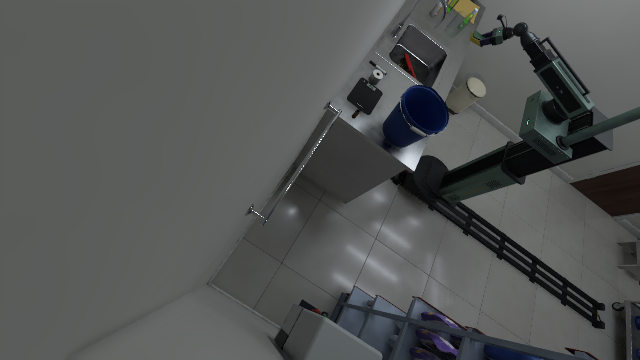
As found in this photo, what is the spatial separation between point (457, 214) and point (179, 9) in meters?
3.020

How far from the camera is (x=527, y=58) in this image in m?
2.657

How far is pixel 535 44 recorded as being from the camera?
146.3cm

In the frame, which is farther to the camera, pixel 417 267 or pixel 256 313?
pixel 417 267

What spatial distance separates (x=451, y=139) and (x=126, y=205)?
3.378 metres

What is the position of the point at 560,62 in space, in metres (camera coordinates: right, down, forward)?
(1.289, -0.630, 1.439)

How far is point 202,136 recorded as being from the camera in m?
0.164

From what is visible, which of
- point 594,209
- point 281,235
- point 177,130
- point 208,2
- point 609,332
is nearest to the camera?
point 208,2

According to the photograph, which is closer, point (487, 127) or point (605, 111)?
point (605, 111)

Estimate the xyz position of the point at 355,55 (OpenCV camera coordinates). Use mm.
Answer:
(119, -419, 902)

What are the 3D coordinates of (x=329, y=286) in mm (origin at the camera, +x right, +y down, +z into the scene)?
(74, 833, 2100)

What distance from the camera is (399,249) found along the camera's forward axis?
2.402m

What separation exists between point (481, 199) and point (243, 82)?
3.304 metres

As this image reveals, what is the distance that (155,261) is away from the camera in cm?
24.9

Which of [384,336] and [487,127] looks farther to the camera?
[487,127]

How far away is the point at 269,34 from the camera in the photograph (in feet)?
0.519

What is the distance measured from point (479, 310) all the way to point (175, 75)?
10.097ft

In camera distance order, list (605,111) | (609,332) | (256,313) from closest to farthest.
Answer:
(256,313), (605,111), (609,332)

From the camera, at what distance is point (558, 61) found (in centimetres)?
143.6

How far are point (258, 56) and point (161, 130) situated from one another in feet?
0.254

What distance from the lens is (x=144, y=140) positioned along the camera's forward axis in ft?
0.366

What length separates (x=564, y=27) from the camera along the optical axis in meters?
2.345

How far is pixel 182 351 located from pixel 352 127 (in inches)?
52.79
